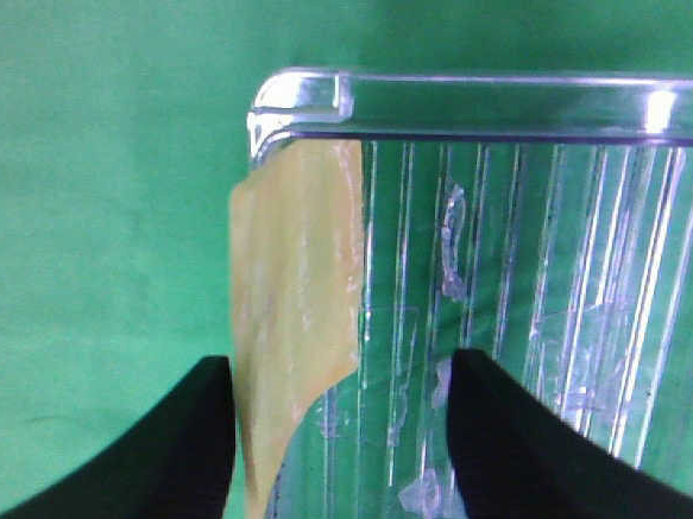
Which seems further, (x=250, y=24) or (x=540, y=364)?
(x=540, y=364)

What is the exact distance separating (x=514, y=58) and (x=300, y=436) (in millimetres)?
143

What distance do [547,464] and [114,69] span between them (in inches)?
6.02

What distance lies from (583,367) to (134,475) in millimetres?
163

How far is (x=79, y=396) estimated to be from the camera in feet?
0.681

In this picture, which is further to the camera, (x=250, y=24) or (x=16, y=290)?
(x=16, y=290)

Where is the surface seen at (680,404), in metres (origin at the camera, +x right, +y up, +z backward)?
(0.113, -0.049, -0.204)

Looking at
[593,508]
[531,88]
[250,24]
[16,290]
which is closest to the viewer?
[593,508]

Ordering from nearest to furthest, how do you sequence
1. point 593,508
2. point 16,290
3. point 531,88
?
point 593,508 < point 531,88 < point 16,290

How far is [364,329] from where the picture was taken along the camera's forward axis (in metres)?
0.195

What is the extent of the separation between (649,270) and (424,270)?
70 millimetres

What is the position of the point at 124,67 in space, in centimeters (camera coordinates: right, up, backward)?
(-6.4, 5.6, -16.8)

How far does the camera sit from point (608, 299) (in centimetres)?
19.1

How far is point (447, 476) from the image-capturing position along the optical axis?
21.6 centimetres

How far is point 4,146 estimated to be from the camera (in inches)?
6.94

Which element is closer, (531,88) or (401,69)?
(531,88)

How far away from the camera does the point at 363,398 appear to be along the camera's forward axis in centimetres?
20.5

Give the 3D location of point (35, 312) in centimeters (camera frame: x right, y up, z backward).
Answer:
(-10.4, -1.8, -19.6)

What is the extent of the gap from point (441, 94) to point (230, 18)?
72 millimetres

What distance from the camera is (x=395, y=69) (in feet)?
0.547

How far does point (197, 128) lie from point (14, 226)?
0.068m

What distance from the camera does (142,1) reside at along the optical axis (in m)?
0.161

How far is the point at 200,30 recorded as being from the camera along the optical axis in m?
0.164
